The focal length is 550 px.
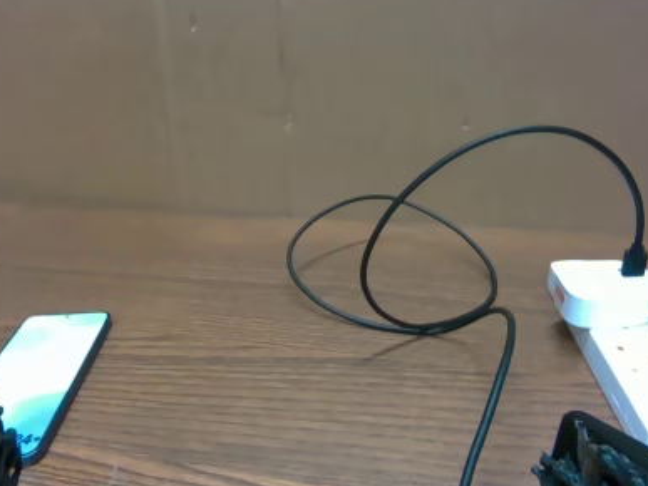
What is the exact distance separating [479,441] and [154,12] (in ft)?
1.74

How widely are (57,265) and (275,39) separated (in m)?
0.33

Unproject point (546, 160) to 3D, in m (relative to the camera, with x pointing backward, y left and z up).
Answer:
(-0.568, -0.227, 0.085)

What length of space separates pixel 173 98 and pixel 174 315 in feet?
0.94

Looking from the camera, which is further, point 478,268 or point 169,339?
point 478,268

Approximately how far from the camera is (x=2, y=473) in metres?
0.09

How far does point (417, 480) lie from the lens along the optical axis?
0.31 meters

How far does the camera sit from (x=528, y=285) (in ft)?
1.62

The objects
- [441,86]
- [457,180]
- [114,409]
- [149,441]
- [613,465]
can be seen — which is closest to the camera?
[613,465]

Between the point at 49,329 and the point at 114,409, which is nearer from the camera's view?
the point at 114,409

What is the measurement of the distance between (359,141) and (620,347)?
332 mm

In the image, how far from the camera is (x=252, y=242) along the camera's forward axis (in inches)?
23.33

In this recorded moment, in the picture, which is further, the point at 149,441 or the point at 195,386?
the point at 195,386

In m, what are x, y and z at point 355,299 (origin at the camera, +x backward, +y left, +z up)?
(-0.481, -0.027, -0.049)

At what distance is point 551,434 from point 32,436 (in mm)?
319

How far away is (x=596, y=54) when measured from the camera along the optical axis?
1.694 feet

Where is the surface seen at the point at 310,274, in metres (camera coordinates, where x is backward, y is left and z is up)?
(-0.525, 0.014, -0.030)

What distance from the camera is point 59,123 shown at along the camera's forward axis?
0.68 metres

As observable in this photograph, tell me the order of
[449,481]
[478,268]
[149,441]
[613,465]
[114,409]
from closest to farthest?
[613,465] < [449,481] < [149,441] < [114,409] < [478,268]

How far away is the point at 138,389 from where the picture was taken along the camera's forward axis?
380mm

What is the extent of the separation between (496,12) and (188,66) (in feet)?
1.07

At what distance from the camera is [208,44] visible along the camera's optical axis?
586 mm

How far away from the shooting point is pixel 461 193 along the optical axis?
60.2 cm
